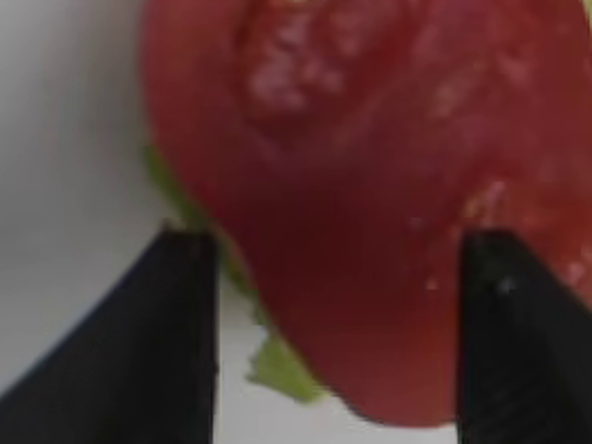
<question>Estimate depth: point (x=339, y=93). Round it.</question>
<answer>~13 cm</answer>
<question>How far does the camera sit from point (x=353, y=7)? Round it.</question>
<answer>~12 cm</answer>
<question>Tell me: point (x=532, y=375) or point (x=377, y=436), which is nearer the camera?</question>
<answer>Point (x=532, y=375)</answer>
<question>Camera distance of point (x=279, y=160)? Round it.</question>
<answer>~13 cm</answer>
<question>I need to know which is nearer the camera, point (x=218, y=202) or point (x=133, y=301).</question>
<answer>Point (x=133, y=301)</answer>
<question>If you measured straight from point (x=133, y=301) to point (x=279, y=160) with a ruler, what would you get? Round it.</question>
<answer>~3 cm</answer>
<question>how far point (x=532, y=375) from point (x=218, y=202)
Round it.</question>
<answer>~5 cm</answer>
